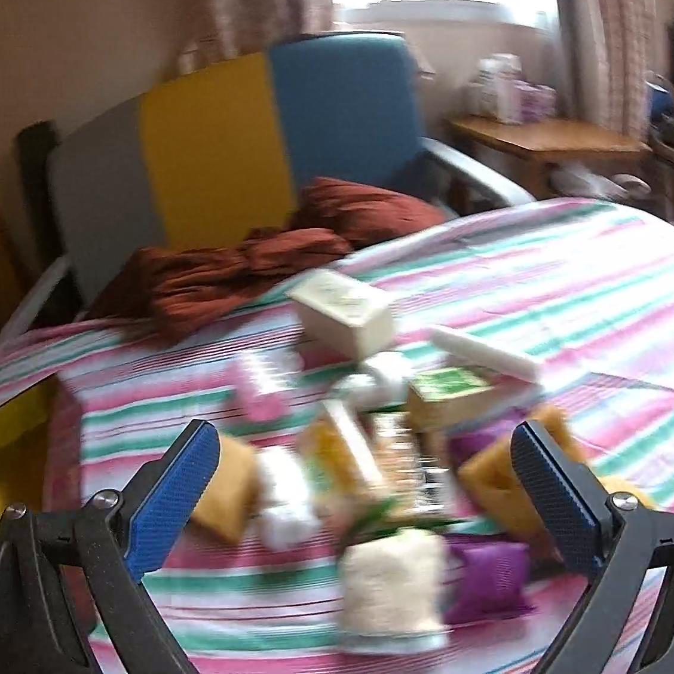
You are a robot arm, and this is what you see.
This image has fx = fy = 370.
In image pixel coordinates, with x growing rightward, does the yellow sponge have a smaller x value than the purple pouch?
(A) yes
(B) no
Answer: A
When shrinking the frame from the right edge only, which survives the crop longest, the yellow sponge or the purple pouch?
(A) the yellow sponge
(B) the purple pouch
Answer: A
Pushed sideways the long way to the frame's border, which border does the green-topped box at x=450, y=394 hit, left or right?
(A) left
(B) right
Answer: A
